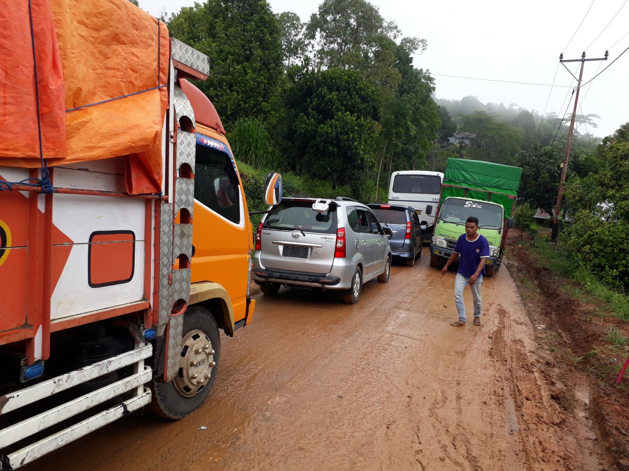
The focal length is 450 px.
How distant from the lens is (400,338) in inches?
245

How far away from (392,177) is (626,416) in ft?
53.6

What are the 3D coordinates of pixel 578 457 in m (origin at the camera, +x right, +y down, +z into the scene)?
(2.16, 1.81, 3.68)

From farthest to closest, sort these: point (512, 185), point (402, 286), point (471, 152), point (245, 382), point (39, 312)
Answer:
1. point (471, 152)
2. point (512, 185)
3. point (402, 286)
4. point (245, 382)
5. point (39, 312)

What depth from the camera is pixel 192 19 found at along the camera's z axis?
23516mm

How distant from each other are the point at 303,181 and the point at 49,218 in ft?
50.2

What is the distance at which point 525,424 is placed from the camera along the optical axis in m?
4.11

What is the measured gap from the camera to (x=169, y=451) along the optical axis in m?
3.26

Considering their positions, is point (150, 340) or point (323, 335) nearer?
point (150, 340)

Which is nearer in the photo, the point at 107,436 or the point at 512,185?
the point at 107,436

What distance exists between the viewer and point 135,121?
2508mm

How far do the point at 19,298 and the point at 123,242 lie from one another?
28.1 inches

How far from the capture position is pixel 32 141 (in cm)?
203

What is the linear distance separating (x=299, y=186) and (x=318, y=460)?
43.0 feet

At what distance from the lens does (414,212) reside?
49.0 feet

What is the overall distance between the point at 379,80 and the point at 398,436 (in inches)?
940

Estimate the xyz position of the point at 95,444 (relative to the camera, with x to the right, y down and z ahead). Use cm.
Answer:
(-161, 154, 332)

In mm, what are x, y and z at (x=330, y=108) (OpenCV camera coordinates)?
(609, -4733, 16828)

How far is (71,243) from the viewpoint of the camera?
7.77 ft

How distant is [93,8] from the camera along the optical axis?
236cm

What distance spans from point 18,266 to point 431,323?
6182 millimetres

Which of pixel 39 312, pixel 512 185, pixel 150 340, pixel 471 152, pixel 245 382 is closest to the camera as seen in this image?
pixel 39 312

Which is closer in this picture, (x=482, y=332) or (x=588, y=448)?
(x=588, y=448)
